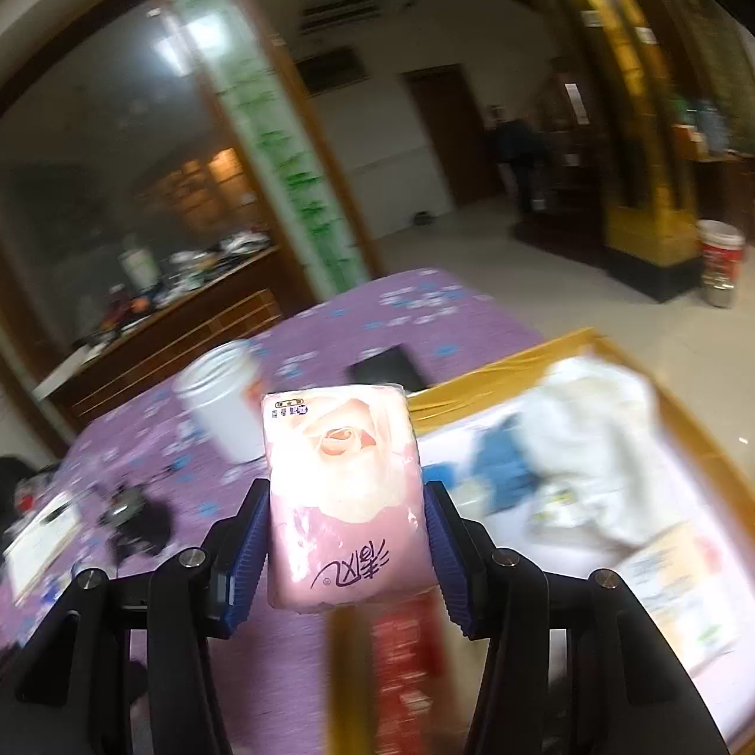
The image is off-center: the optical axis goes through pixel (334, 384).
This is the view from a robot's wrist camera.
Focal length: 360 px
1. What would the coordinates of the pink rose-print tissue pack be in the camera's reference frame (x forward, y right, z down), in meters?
(0.104, 0.001, 0.029)
